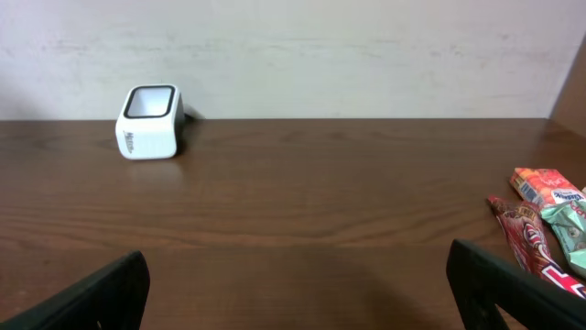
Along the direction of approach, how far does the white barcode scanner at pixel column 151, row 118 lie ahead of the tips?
37.1 cm

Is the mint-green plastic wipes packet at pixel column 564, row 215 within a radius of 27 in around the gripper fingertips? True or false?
true

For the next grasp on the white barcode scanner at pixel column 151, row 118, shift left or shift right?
left

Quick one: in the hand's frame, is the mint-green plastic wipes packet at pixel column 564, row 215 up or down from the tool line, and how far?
11.5 cm down

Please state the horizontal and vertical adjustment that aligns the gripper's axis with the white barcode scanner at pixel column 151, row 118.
21.7 cm left, 5.5 cm down

